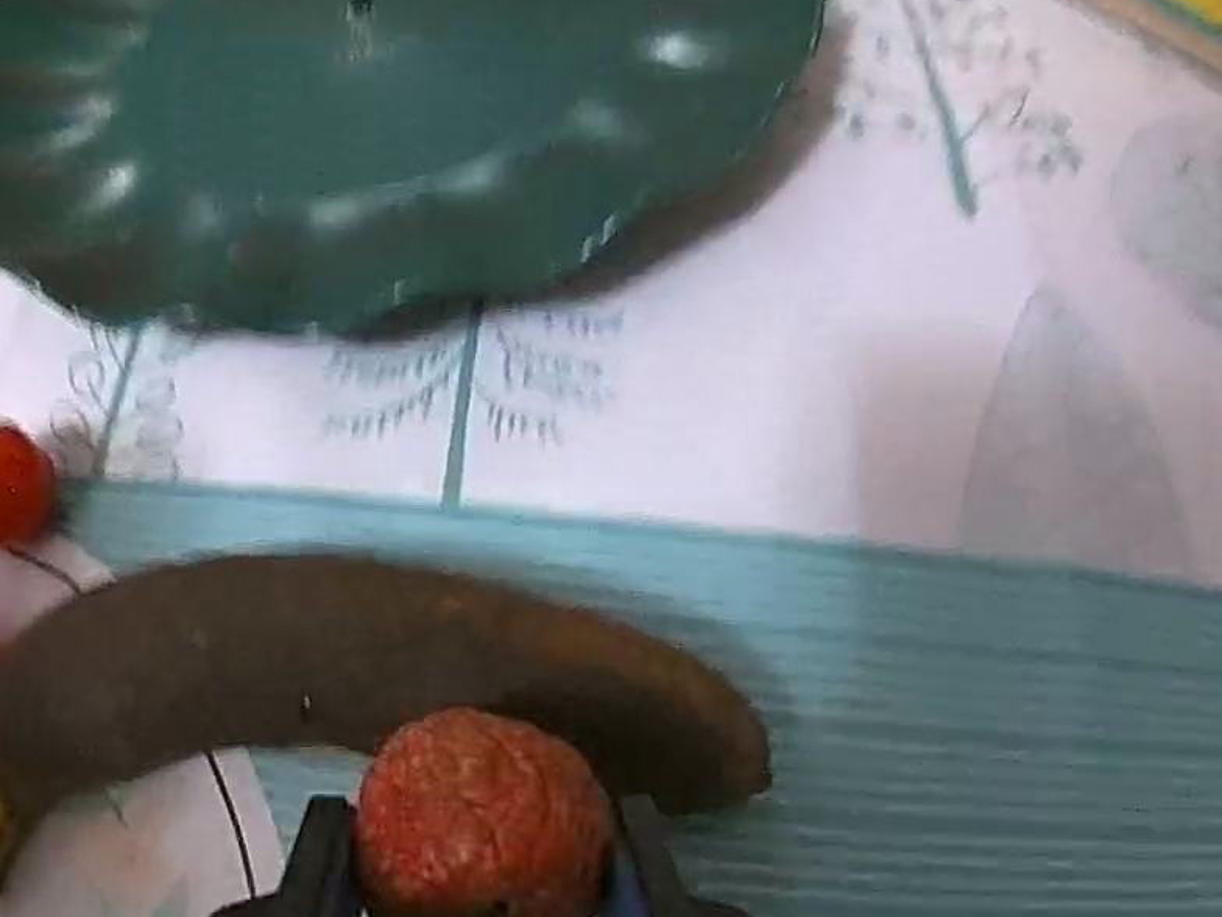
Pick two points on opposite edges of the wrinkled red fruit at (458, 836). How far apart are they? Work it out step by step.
Physical span ≈ 2.9 cm
Opposite edges: (357, 820), (603, 859)
Apparent span = √((603 − 357)² + (859 − 820)²) = 249 px
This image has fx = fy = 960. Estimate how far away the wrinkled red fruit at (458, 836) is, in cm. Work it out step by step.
Distance = focal length × physical span ÷ apparent span = 960 × 2.9 ÷ 249 = 11.2 cm
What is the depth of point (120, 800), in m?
0.17
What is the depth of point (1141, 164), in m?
0.20
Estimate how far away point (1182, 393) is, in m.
0.17
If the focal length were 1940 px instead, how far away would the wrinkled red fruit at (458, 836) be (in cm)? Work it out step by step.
Distance = focal length × physical span ÷ apparent span = 1940 × 2.9 ÷ 249 = 22.6 cm
